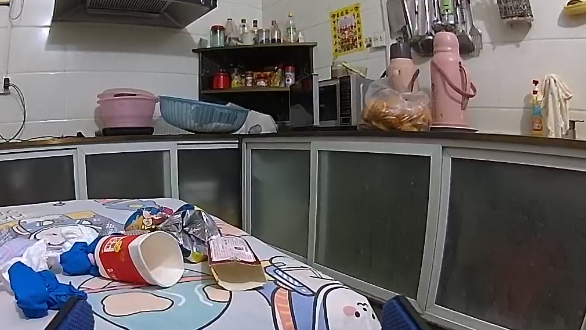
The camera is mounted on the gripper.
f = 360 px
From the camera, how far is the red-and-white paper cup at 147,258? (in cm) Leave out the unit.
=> 37.3
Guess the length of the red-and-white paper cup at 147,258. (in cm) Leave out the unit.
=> 10.7
